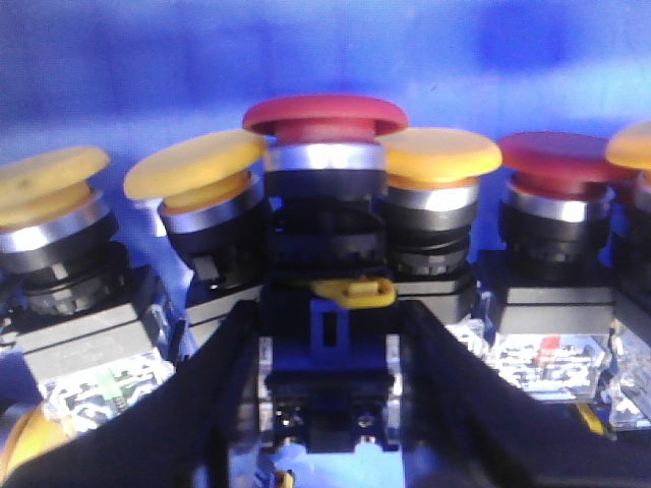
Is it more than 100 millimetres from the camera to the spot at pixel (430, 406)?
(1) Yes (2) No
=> (2) No
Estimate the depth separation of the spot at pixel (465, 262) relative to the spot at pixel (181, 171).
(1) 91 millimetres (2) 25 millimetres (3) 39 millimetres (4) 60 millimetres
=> (2) 25 millimetres
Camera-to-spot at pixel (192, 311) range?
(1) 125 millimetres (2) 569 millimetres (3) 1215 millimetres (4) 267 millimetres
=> (1) 125 millimetres
